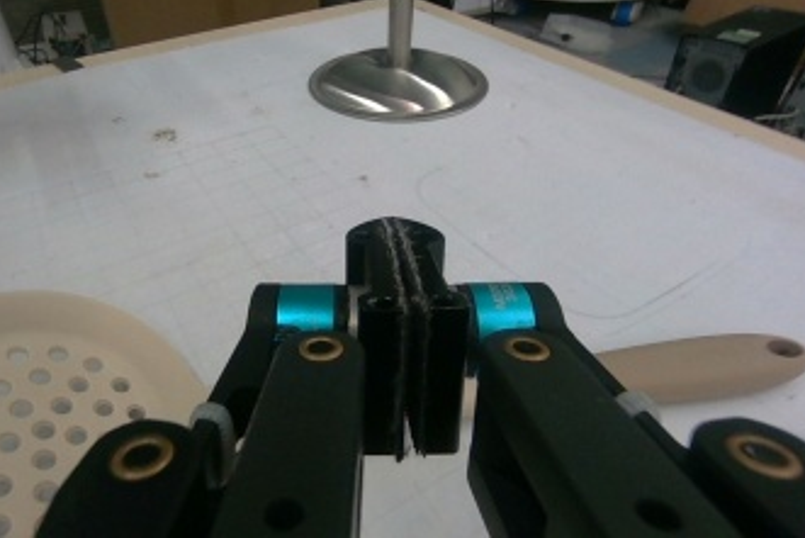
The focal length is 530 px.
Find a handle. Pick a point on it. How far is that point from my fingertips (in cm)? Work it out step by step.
Where the fingertips would meet: pixel (377, 276), depth: about 11.2 cm
Handle: pixel (716, 366), depth: about 19.2 cm
Forward = object depth - fingertip depth = 19.2 - 11.2 = 8.0 cm
Right of the fingertips: about 13.1 cm
Down from the fingertips: about 3.8 cm
Straight-line distance = sqrt(forward^2 + right^2 + down^2) = sqrt(8.0^2 + 13.1^2 + 3.8^2) = 15.8 cm
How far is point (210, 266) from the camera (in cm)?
26.9
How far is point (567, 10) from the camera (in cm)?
263.2
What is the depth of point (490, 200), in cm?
30.6
